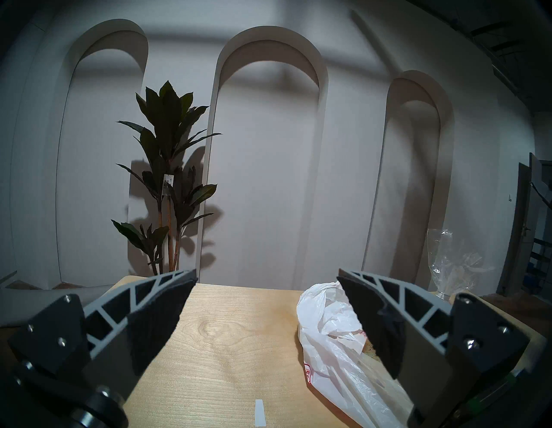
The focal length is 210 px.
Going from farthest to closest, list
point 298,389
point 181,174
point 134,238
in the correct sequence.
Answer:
point 181,174 → point 134,238 → point 298,389

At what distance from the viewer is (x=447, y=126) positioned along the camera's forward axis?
1714 mm

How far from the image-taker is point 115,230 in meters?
1.559

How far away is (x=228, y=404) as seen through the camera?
0.820ft

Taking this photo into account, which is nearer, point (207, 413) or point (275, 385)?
point (207, 413)

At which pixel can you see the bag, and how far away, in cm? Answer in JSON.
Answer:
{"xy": [326, 323], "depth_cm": 41.6}

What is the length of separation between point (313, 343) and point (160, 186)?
1196 millimetres

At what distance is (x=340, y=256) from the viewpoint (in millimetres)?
1624

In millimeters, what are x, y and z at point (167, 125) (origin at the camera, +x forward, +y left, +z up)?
(1044, 554, 461)

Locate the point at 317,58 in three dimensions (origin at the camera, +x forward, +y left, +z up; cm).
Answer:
(146.5, -33.7, 117.1)

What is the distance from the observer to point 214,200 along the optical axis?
1634 mm

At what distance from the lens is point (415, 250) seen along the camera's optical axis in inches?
76.20

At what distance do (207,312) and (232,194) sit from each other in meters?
1.264

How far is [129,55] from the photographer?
1373 millimetres

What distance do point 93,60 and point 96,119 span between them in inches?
21.95

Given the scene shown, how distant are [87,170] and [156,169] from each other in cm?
88.5

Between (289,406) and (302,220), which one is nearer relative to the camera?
(289,406)

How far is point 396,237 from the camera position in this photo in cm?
188.6
